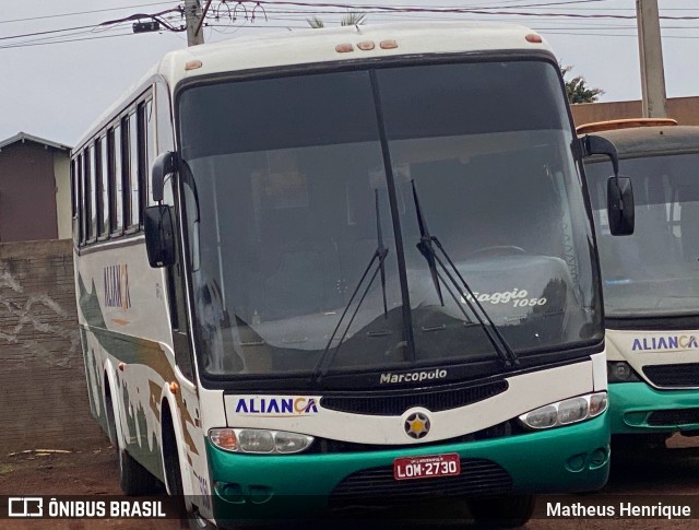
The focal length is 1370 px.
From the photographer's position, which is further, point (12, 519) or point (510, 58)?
point (12, 519)

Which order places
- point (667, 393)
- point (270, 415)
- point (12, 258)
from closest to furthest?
point (270, 415), point (667, 393), point (12, 258)

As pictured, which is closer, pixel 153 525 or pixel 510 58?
pixel 510 58

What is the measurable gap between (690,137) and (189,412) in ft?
18.3

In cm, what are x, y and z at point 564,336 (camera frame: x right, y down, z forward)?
(121, 40, 770)

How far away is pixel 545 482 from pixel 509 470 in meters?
0.28

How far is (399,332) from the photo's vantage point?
7.43m

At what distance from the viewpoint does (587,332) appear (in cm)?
778

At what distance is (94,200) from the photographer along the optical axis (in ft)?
41.4

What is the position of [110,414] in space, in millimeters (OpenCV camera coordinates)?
(-2164, 1357, 12398)

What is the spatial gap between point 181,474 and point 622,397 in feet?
11.5

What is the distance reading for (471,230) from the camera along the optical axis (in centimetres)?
771

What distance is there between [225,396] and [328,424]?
0.57 m

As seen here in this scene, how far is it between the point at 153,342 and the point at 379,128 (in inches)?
98.5

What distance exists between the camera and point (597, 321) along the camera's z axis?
7844 mm

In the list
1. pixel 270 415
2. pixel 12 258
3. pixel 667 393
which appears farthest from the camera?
pixel 12 258

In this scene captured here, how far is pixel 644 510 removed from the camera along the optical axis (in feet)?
30.9

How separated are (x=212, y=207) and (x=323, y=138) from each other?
0.75m

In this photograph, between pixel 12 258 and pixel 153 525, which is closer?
pixel 153 525

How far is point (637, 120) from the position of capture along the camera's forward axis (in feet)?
41.5

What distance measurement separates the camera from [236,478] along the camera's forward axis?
288 inches

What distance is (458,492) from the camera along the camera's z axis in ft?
24.5

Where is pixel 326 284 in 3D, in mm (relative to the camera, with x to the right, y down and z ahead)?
(-129, 108, 7531)
